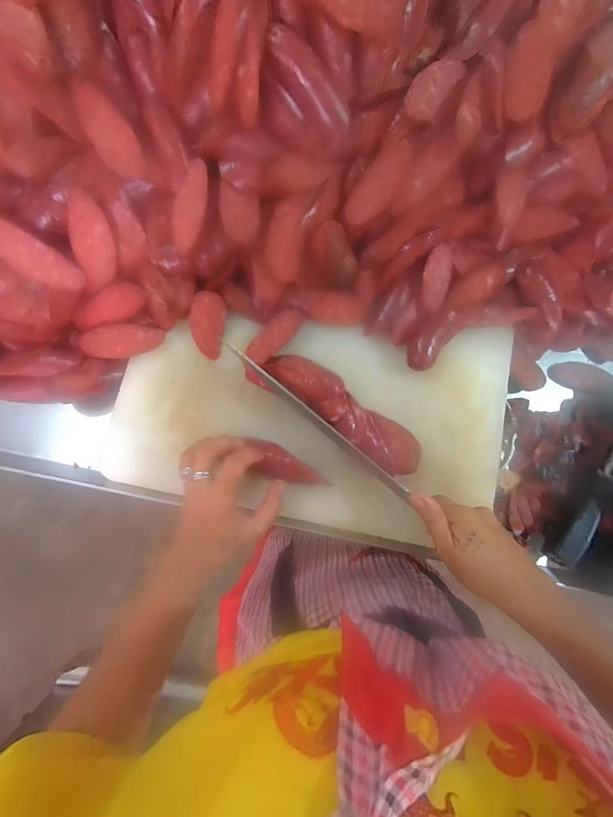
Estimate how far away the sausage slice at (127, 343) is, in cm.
36.2
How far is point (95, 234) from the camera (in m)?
0.318
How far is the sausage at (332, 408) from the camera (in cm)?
36.0
